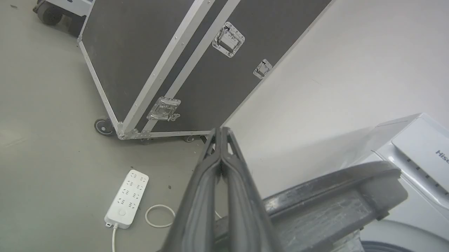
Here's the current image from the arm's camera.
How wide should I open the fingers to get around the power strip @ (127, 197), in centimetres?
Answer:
About 9.7 centimetres across.
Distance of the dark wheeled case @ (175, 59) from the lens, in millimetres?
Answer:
Depth: 670 millimetres.
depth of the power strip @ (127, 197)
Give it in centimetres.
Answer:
Its depth is about 70.0 centimetres.
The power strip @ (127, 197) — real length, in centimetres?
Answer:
It's about 26.3 centimetres long.
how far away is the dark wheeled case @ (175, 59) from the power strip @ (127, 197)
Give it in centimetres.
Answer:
Around 59.8 centimetres, point to point.
